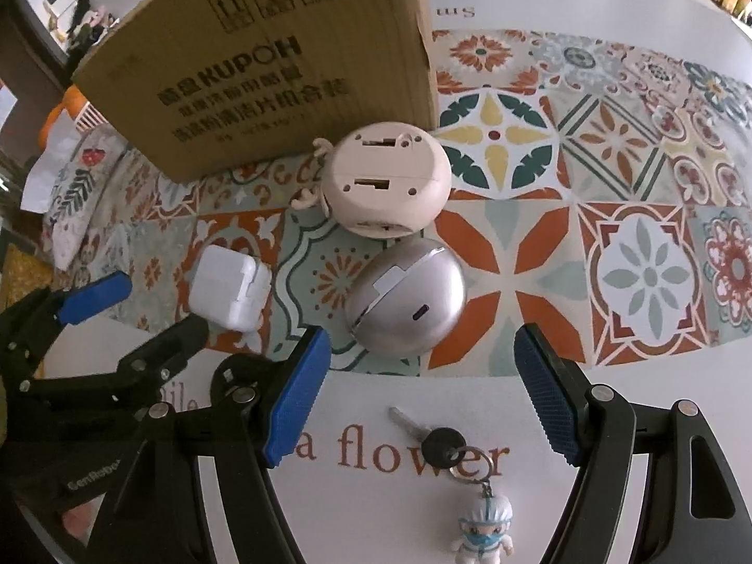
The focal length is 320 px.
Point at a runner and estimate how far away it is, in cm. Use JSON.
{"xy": [650, 178], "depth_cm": 17.7}
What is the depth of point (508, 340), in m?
0.156
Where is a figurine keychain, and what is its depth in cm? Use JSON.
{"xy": [447, 451], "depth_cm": 13.4}
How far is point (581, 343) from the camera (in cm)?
14.9
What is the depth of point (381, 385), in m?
0.155
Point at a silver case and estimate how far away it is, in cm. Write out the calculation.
Position in the image: (406, 298)
Opposite edges: (361, 345), (453, 253)
Apparent size = sqrt((453 - 361)^2 + (345 - 253)^2) = 130 px
True size: about 6.1 cm
Depth = focal length * true size / apparent size = 320 * 6.1 / 130 = 15.0 cm
